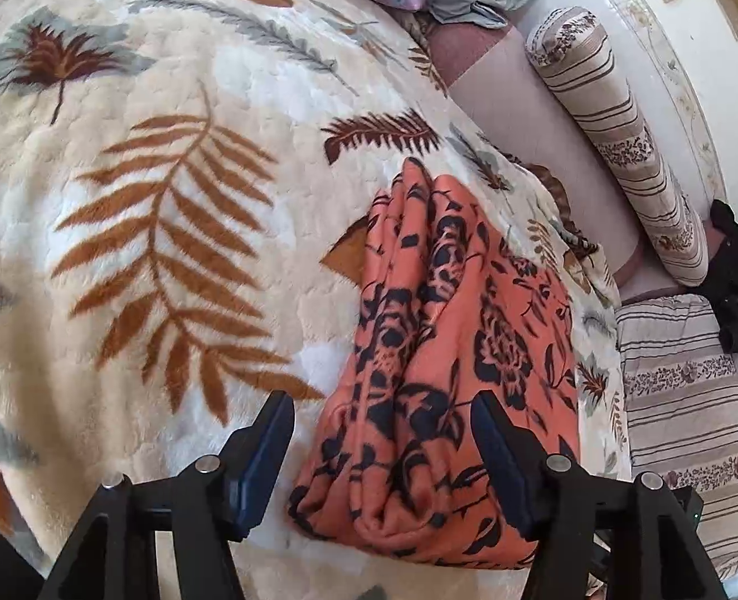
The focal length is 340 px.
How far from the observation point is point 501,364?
0.612 feet

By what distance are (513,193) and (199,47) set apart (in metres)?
0.480

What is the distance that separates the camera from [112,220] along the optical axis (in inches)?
4.30

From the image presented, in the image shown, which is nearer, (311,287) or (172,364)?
(172,364)

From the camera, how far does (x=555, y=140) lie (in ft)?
1.822

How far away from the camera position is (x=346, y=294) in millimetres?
193

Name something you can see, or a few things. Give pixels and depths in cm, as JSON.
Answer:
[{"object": "orange garment", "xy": [453, 370], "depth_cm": 14.4}, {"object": "leaf-print blanket", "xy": [130, 258], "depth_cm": 11.1}, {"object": "bolster", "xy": [621, 136], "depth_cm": 45.5}]

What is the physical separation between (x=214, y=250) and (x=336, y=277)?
0.238 ft

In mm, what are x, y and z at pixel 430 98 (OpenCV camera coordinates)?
(87, -294, 432)

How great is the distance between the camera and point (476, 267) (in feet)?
0.632

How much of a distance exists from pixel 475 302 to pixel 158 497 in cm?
16.6

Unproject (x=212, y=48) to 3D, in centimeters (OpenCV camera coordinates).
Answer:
(-12.0, -19.0, 18.7)

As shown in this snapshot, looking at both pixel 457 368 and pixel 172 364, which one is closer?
pixel 172 364

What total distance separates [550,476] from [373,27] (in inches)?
22.58

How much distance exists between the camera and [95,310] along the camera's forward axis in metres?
0.095

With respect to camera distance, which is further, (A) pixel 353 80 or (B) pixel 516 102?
(B) pixel 516 102

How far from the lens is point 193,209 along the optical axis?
14.0 cm

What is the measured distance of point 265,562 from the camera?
0.106 metres
